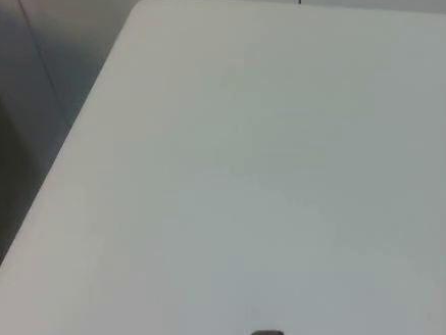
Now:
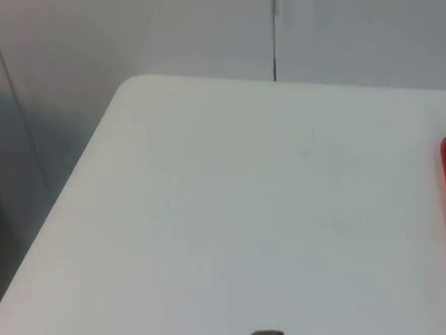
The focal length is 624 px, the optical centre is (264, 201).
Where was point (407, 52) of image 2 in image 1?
out of view
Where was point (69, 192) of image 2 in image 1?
[83, 124]
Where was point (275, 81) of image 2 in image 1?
[299, 4]
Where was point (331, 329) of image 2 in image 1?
[353, 277]
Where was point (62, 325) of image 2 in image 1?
[78, 266]
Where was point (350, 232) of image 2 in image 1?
[376, 174]
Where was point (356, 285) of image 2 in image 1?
[381, 232]
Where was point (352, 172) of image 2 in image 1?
[380, 108]
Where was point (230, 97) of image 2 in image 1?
[251, 21]
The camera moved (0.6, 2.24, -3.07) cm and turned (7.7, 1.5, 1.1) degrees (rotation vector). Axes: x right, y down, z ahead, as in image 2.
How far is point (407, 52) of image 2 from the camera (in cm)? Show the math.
In image 1: out of view, so can't triangulate
Estimated depth ≈ 81.1 cm
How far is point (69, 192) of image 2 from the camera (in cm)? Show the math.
In image 1: (83, 124)
Lens distortion: small
Corrected for the turn = (83, 124) rotated by (-7.7, -1.5, -1.1) degrees = (66, 212)
Shift in y = 212 - 192 = 20 px
Pixels from centre = 212 - 201 = 11 px
Depth = (focal length * move down - pixels from centre * move ahead) / shift = (624 * 2.24 - 11 * (-3.07)) / 20 = (1397.76 - (-33.77)) / 20 = 1431.53 / 20 = 71.6 cm
